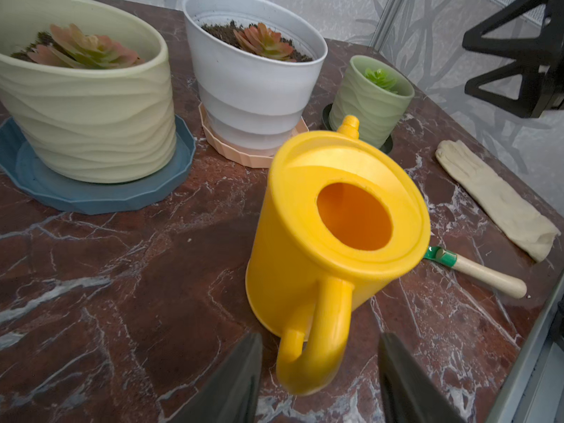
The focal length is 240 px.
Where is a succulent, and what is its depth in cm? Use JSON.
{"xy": [259, 40], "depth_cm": 23.0}
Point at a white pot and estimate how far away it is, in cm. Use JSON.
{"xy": [254, 90], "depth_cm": 20.2}
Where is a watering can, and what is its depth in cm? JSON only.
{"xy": [346, 177], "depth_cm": 13.3}
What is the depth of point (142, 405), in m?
0.14
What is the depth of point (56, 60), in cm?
16.1
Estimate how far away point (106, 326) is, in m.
0.15
